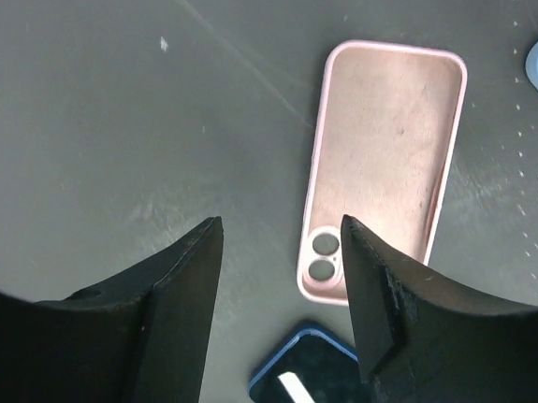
the pink phone case at pixel 392,98 along-axis offset from the gripper tips	8.6 centimetres
the light blue case at pixel 536,59 approach depth from the gripper tips	8.8 centimetres
the light blue case at pixel 536,59 lateral side vs the fingertips	right
left or right from the jaws to the pink phone case at pixel 392,98	right
